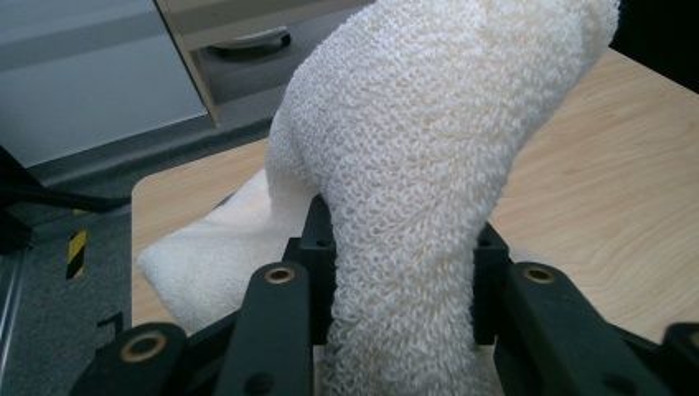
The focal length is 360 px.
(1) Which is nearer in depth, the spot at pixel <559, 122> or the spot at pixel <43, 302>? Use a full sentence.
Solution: When the spot at pixel <559, 122> and the spot at pixel <43, 302> are compared by distance to the camera, the closer is the spot at pixel <559, 122>.
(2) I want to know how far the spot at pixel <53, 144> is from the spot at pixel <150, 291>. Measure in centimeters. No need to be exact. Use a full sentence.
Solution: Going straight from the spot at pixel <53, 144> to the spot at pixel <150, 291> covers 132 centimeters.
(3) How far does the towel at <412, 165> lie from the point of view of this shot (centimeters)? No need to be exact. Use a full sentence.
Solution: The camera is separated from the towel at <412, 165> by 8 centimeters.
